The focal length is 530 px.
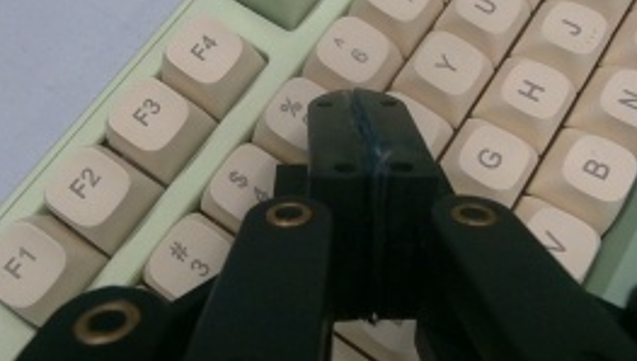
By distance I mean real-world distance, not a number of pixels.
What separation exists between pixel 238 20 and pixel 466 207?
0.076 m

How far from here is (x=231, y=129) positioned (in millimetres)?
116

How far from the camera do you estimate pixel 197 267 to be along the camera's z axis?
0.102m

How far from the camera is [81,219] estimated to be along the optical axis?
4.10 inches

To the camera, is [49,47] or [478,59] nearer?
[478,59]

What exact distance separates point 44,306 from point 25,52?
0.330 feet

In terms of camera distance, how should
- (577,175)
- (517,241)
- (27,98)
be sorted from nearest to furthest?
1. (517,241)
2. (577,175)
3. (27,98)

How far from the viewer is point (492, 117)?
11.3 cm

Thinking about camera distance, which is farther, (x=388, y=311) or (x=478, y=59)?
(x=478, y=59)

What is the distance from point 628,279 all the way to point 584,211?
0.049 feet

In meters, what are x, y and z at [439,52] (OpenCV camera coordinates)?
(0.027, -0.029, 0.117)

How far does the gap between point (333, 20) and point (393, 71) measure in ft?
0.064

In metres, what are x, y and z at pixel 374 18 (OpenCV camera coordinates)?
(0.013, -0.037, 0.119)

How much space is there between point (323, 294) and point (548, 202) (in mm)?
63

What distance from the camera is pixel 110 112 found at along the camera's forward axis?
0.109 metres

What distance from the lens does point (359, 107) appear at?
0.315 ft

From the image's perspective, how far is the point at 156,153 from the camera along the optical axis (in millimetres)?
109

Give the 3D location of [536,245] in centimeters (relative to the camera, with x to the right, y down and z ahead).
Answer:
(3.0, 0.9, 7.1)

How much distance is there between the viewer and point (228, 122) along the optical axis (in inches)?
4.62

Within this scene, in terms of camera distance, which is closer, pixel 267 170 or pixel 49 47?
pixel 267 170

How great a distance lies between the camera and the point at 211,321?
60 mm

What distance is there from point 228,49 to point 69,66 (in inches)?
3.00

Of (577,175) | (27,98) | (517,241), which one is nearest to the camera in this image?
(517,241)
